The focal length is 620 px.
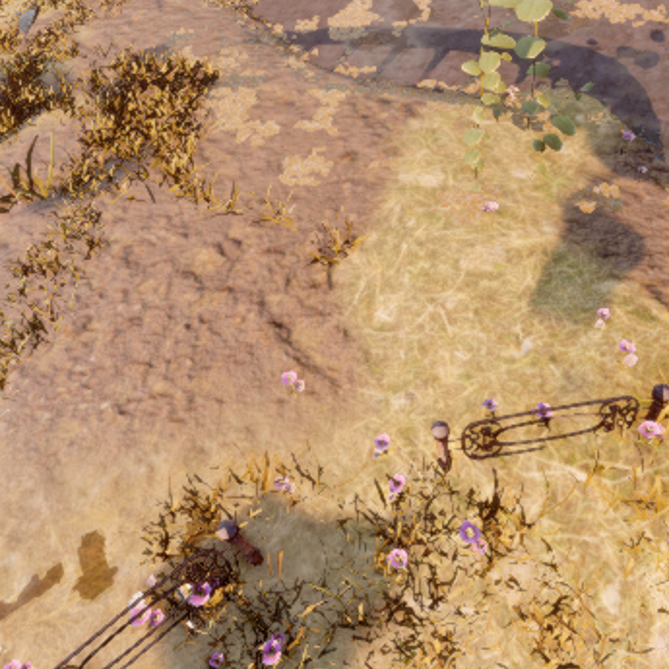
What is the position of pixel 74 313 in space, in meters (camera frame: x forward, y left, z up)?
(8.61, 3.42, 0.35)

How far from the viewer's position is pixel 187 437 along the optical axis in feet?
23.9

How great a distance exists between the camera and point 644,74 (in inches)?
386

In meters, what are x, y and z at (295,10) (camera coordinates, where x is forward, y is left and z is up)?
(13.23, 0.89, 7.38)

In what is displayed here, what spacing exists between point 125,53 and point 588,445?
11.6 metres

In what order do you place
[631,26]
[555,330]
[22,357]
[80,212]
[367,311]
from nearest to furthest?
[555,330] → [367,311] → [22,357] → [80,212] → [631,26]

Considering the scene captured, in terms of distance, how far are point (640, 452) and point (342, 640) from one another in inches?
121

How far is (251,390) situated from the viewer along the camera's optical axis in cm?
740

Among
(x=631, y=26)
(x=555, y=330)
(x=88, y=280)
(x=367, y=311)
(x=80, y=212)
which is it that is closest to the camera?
(x=555, y=330)

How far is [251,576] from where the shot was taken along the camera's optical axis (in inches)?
250

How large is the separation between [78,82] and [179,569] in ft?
33.6

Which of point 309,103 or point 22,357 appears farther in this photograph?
point 309,103

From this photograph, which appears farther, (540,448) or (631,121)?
(631,121)

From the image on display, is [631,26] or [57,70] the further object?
[57,70]

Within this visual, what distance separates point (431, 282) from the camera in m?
7.68

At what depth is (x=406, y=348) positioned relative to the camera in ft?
23.8

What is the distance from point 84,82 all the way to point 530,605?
38.6 ft

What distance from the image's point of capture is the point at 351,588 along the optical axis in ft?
20.0

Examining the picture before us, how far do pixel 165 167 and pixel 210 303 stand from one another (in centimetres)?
296

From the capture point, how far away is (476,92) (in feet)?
34.1

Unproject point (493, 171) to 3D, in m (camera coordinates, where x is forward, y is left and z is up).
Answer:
(8.85, -2.38, 2.44)

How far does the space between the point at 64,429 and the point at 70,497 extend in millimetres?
878

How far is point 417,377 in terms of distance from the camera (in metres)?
7.04
